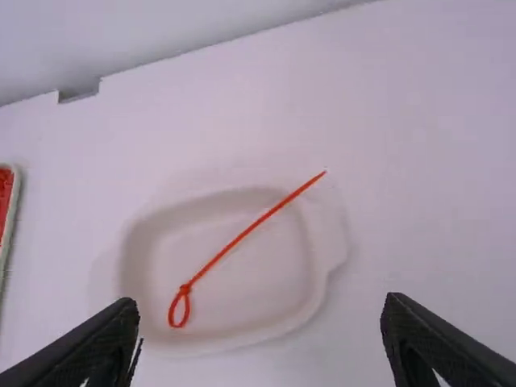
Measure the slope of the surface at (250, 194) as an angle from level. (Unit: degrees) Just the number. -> 66
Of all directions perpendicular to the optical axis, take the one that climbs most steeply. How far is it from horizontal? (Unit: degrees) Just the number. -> 26
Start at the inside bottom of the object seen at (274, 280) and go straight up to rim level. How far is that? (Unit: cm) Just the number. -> 3.9
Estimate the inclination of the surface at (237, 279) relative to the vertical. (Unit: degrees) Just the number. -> 89
